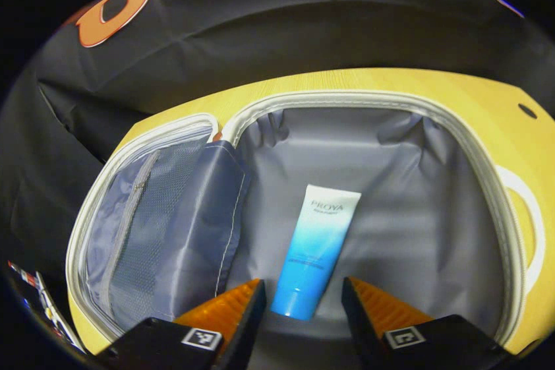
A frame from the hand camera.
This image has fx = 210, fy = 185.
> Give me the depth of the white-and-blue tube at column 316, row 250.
14.5 centimeters
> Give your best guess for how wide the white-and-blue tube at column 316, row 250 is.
3.7 centimeters
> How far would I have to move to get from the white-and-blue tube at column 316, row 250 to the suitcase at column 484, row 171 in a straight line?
14.7 centimeters
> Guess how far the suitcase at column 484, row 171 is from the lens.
11.9 centimeters
